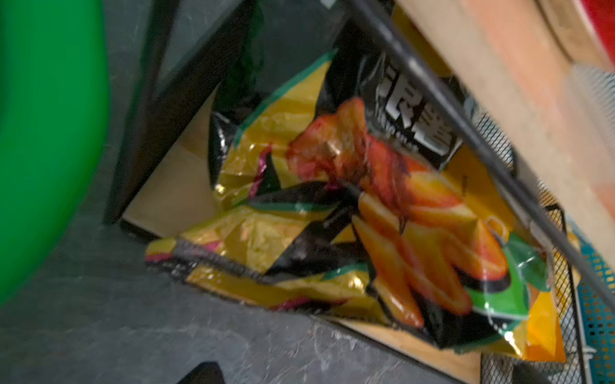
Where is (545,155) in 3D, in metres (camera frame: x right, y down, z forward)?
(0.050, -0.007, 0.057)

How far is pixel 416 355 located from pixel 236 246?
0.193m

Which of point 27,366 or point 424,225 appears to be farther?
point 27,366

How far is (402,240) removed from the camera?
95mm

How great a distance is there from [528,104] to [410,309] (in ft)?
0.216

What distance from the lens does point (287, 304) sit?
0.099m

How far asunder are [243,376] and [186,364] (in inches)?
1.16

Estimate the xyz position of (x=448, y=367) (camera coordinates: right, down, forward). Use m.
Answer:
(0.118, 0.137, 0.232)

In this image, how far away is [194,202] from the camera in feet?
0.568

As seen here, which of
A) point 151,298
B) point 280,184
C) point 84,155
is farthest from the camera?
point 151,298

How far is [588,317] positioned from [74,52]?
0.627 metres

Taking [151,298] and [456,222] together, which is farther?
[151,298]

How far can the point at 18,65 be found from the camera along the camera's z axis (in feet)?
0.259

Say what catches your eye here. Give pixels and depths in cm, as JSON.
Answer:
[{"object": "crumpled gold-and-black snack packet", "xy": [347, 227], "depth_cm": 9.9}]

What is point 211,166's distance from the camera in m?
0.120

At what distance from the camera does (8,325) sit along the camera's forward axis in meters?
0.136

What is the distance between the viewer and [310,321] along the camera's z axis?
19.5 centimetres

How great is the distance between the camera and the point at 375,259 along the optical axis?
3.75 inches
